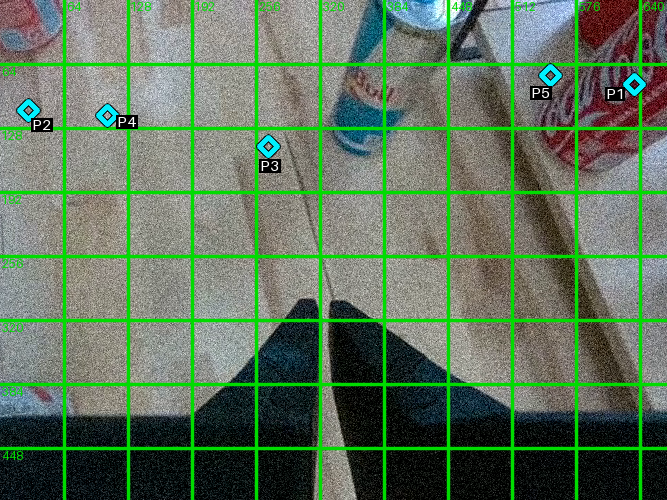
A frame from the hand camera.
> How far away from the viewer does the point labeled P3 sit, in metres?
0.341
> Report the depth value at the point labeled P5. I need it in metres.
0.349
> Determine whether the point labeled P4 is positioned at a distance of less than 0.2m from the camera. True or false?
False
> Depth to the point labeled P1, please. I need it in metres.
0.252
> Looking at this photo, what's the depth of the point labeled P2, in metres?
0.315
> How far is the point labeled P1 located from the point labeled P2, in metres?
0.391
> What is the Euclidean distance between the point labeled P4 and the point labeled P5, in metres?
0.333
